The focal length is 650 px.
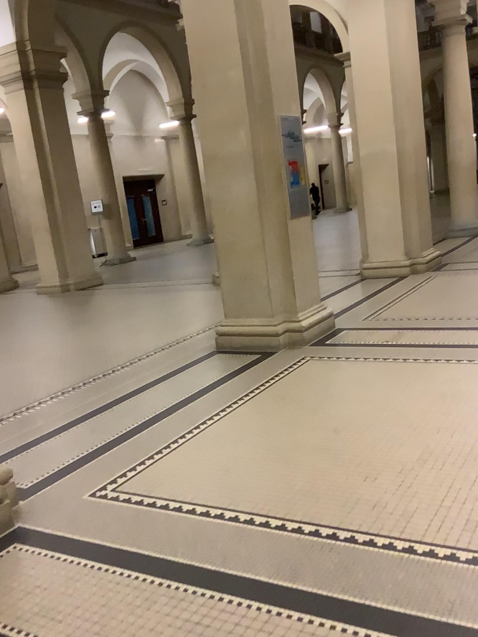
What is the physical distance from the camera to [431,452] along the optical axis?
11.0ft

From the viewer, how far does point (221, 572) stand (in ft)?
8.34

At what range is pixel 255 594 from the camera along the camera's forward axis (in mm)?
2376

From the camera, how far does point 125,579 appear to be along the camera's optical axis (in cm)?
260

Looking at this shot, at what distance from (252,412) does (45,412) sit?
1.59 m

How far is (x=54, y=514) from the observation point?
322 centimetres

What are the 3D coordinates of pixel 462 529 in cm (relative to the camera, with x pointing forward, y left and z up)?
(260, -88, -84)

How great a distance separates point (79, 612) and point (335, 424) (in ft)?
6.46

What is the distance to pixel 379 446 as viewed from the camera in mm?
3541

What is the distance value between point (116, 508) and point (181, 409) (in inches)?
55.3

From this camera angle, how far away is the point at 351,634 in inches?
82.7

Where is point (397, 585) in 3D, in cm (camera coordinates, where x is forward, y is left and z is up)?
(232, -56, -94)

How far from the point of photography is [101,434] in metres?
4.26

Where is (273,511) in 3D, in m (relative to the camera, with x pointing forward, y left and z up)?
(2.97, -0.16, -0.87)

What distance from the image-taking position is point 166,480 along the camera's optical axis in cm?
345
